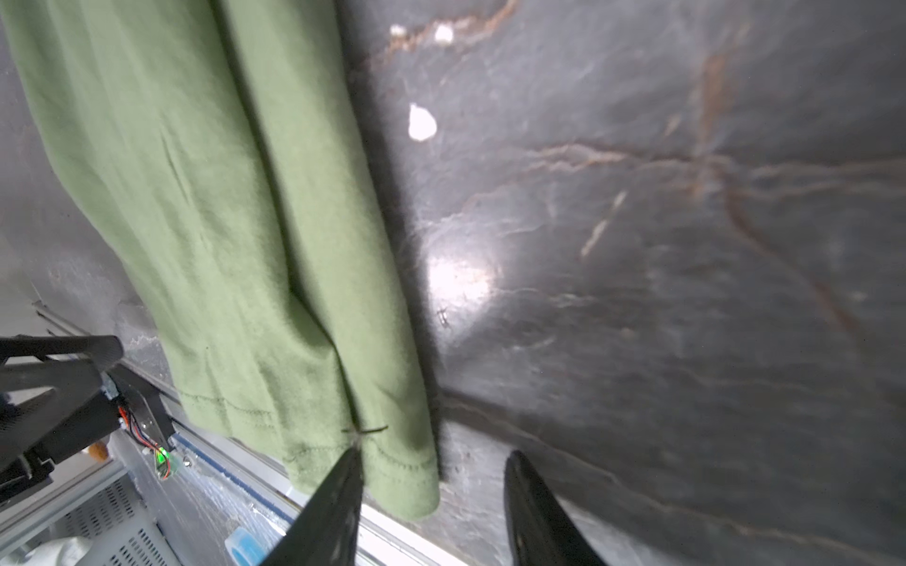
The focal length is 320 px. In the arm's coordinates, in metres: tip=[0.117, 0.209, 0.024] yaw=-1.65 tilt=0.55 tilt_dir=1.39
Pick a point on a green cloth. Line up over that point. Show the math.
Green cloth: pixel (190, 99)
Going straight down, the gripper lands at: (456, 426)
Gap right in the image ≈ -0.073 m
Gap up in the image ≈ 0.093 m
Image right, in the arm's axes = (cos(yaw), sin(yaw)) = (cos(-1.65), sin(-1.65)) = (-0.079, -0.997)
Image up, in the arm's axes = (-sin(yaw), cos(yaw)) = (0.997, -0.079)
Move = gap right × image right + gap up × image up = -0.073 × (-0.079, -0.997) + 0.093 × (0.997, -0.079) = (0.098, 0.065) m
Goal = tip + move = (0.117, 0.209) + (0.098, 0.065) = (0.215, 0.274) m
Distance to move = √(0.098² + 0.065²) = 0.118 m
Lined up to begin with (within 0.02 m)? 0.118 ≥ 0.02, so no
